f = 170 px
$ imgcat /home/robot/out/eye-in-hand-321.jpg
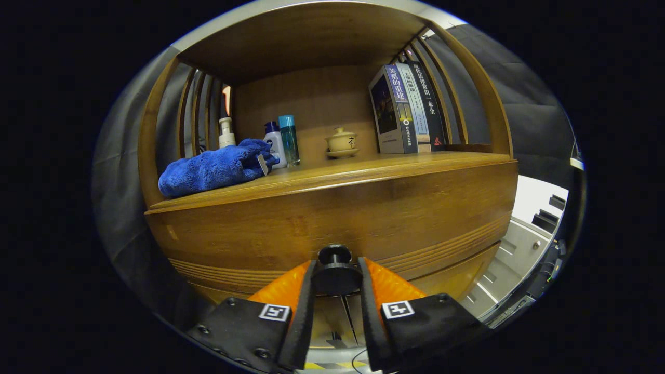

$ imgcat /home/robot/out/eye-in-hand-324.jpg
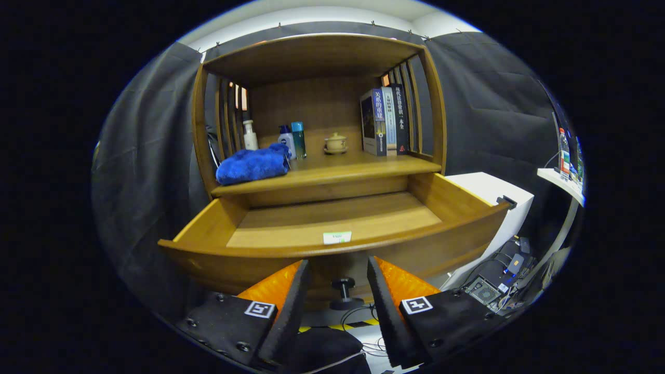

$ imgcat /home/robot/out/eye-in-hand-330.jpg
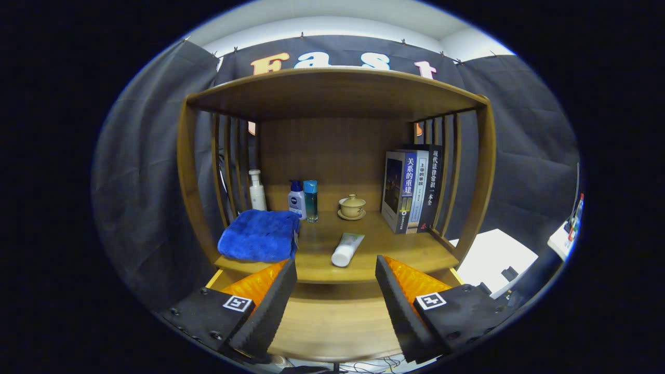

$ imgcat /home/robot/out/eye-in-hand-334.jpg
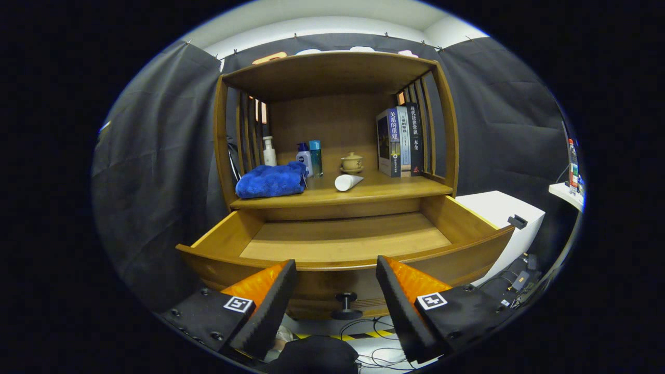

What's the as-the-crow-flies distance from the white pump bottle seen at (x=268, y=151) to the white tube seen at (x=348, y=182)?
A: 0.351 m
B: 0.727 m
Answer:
A
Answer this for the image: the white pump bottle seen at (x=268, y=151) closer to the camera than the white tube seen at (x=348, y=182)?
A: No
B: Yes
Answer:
A
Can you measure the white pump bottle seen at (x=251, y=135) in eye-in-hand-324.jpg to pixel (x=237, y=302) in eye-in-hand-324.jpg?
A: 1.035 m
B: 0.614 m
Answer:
B
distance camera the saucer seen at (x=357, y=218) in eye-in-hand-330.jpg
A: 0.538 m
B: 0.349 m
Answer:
A
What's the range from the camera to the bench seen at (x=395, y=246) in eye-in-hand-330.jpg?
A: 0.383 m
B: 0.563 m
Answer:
A
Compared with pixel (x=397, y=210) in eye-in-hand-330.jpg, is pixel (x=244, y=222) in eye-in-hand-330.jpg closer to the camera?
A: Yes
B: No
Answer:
A
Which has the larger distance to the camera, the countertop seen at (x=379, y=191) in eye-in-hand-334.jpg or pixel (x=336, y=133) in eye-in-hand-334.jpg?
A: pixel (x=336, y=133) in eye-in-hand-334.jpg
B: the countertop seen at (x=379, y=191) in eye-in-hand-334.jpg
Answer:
A
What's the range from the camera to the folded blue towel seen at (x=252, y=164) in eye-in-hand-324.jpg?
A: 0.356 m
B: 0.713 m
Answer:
A
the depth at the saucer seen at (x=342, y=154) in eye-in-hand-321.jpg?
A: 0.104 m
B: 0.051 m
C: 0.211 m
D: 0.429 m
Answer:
D
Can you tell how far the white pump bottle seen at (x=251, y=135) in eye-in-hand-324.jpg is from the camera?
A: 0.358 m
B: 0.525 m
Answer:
B
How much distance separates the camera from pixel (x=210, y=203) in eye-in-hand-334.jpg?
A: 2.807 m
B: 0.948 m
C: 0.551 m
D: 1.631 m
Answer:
B
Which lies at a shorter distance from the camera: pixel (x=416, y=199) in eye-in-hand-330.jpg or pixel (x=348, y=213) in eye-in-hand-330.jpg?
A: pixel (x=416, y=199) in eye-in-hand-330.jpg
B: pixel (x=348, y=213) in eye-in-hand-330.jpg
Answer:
A
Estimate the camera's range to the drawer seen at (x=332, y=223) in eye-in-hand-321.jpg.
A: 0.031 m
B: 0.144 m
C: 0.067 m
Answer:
B
